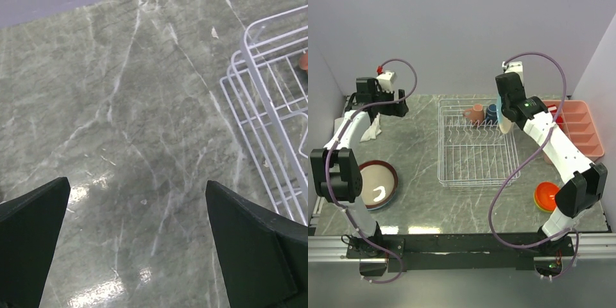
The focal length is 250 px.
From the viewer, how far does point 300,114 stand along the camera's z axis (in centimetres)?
36.3

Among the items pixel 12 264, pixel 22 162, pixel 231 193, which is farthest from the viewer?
pixel 22 162

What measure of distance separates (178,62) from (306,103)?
7.69 inches

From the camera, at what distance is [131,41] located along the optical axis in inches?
13.31

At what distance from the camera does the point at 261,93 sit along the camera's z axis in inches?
9.24

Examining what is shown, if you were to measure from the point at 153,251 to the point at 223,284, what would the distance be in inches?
3.99

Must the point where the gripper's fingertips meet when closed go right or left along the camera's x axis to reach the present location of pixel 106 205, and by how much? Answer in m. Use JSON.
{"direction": "left", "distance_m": 0.049}

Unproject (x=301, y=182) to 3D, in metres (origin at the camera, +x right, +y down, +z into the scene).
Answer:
(0.136, 0.026, 0.233)

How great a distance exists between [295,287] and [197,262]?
0.276 meters

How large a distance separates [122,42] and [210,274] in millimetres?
324

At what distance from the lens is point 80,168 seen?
0.310m

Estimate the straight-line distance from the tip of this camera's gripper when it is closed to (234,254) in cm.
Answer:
6.7

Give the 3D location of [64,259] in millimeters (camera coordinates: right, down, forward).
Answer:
(-107, 127, 295)

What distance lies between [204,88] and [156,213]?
18.0cm

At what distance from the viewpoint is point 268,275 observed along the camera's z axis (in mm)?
74

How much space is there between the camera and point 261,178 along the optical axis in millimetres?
343

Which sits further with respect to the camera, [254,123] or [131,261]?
[254,123]

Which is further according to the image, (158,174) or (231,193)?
(158,174)

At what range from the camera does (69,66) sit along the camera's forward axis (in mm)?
322

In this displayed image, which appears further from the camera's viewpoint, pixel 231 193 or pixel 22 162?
pixel 22 162

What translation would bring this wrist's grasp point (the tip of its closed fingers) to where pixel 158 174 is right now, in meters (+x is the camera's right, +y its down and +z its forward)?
(0.015, 0.008, 0.174)

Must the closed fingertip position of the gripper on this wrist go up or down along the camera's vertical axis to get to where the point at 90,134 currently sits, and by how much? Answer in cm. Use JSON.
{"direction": "up", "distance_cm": 4.3}

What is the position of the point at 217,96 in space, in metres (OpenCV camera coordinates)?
(0.087, -0.079, 0.347)

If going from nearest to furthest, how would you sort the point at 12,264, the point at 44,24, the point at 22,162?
the point at 12,264, the point at 22,162, the point at 44,24

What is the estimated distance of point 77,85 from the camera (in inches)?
12.63

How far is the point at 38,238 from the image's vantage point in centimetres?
10.9

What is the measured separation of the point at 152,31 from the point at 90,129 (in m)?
0.160
